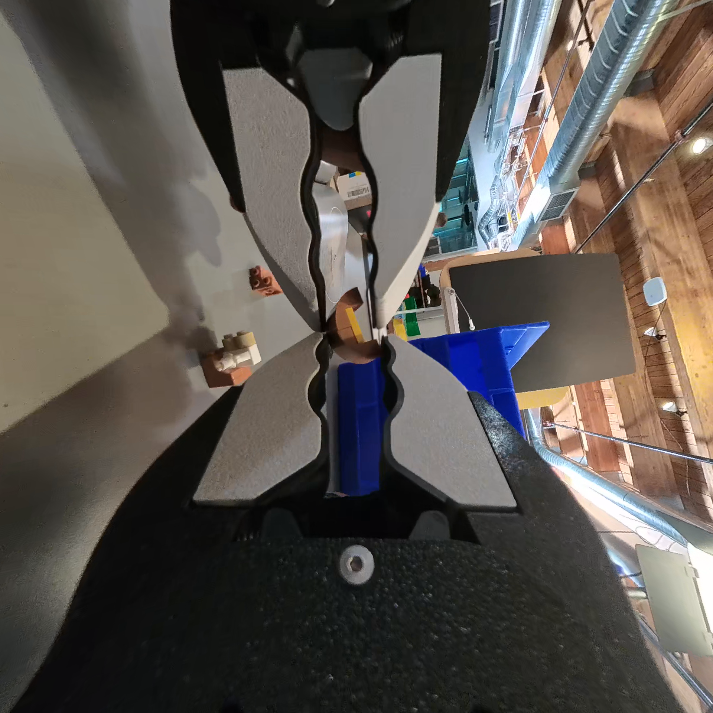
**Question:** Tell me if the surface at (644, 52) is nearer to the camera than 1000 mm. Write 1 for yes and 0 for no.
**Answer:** 0

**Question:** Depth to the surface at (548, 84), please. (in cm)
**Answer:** 449 cm.

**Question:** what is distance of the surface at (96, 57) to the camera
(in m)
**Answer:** 0.12 m.

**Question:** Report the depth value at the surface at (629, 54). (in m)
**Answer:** 2.32 m.

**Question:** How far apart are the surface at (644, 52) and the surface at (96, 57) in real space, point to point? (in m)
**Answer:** 3.92 m.

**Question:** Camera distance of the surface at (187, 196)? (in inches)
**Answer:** 6 in.

